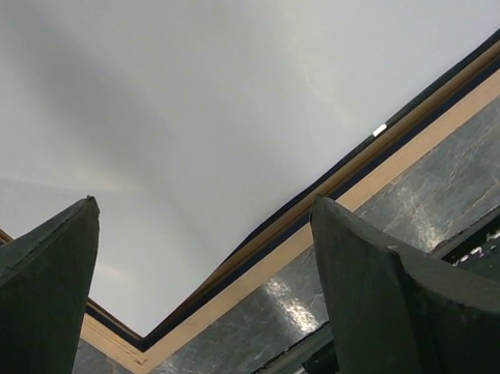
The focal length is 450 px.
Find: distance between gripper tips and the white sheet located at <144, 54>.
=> about 10.4 cm
